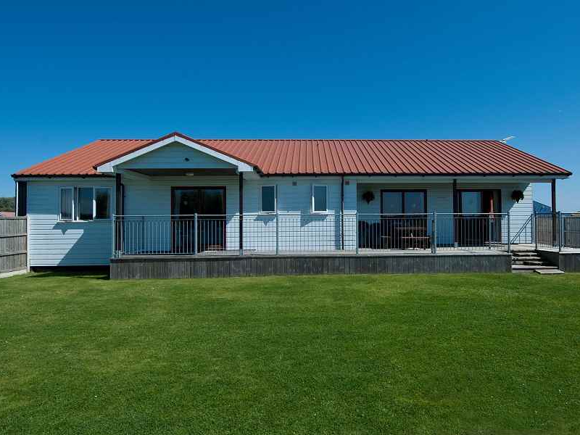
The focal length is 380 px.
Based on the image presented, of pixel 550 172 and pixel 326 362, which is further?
pixel 550 172

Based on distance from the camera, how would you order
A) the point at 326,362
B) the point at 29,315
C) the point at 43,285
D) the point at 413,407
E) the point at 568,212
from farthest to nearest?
the point at 568,212
the point at 43,285
the point at 29,315
the point at 326,362
the point at 413,407

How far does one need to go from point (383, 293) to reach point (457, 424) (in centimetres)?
514

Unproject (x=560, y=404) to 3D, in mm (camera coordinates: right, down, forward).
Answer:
(2639, 1822, 3795)

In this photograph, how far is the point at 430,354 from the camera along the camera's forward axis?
195 inches

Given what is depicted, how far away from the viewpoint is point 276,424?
134 inches

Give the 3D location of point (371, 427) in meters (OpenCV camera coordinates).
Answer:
(0.72, 1.85, 3.37)

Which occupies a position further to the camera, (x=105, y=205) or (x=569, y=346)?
(x=105, y=205)

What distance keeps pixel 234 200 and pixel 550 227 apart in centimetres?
1106

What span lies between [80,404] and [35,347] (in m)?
2.19

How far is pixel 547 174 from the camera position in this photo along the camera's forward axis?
44.6 ft

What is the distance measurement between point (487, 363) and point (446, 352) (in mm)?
487

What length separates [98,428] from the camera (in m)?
3.28

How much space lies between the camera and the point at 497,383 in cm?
420

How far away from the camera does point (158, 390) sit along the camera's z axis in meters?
4.00

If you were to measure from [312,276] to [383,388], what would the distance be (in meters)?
6.60

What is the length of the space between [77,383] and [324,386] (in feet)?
9.05

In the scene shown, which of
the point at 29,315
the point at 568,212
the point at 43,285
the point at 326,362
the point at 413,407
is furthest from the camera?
the point at 568,212

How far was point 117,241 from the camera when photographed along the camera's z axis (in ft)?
40.1

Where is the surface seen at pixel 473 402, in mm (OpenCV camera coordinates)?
(1802, 1827, 3803)

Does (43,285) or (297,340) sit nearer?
(297,340)

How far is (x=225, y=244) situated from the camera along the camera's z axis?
44.6 feet

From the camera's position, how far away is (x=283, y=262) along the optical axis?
10.9 metres
